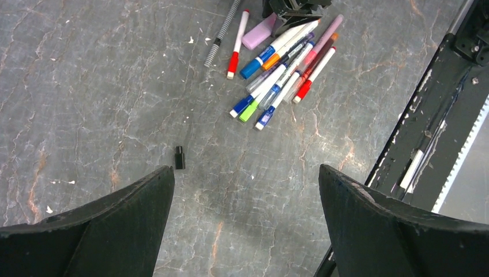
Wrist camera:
Q: Is 600 millimetres more than the distance from the fingertips to the small black pen cap near <179, 155>? Return a boolean.
A: True
Q: Is the lilac pen cap near <260, 32> less than 600 millimetres from where the fingers end? Return a boolean.
A: True
Q: Align with the small metal spring near <214, 48>: left or right?
A: left
